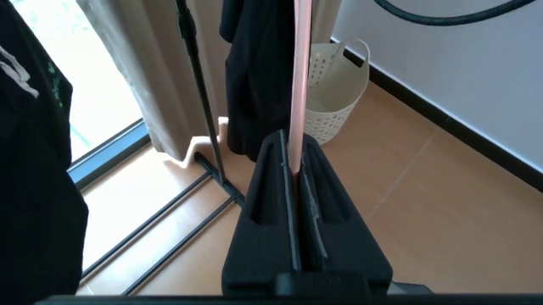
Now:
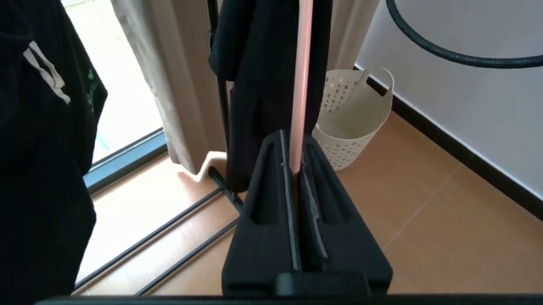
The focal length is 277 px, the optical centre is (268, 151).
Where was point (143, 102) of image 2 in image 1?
[120, 93]
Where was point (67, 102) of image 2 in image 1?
[35, 95]
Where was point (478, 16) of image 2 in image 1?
out of view
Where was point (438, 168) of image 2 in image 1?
[417, 133]
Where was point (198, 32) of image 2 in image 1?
[167, 15]
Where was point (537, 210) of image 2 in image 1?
[508, 164]
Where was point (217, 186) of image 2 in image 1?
[205, 171]
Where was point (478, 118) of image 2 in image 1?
[451, 81]
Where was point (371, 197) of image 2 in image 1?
[355, 167]
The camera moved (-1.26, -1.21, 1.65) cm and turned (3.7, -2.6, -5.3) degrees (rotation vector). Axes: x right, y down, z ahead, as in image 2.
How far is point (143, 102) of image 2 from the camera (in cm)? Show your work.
Same point in image 1: (120, 93)
Lens distortion: small
Corrected for the turn = (120, 93) rotated by (-3.7, 2.6, 5.3) degrees = (142, 100)
Disparity in y = 100 − 102 = -2 px, too small to triangulate
Depth ≈ 136.8 cm
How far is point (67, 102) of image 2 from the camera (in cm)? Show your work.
Same point in image 1: (35, 95)
Lens distortion: small
Corrected for the turn = (35, 95) rotated by (-3.7, 2.6, 5.3) degrees = (63, 95)
Disparity in y = 95 − 102 = -7 px, too small to triangulate
Depth ≈ 43.9 cm
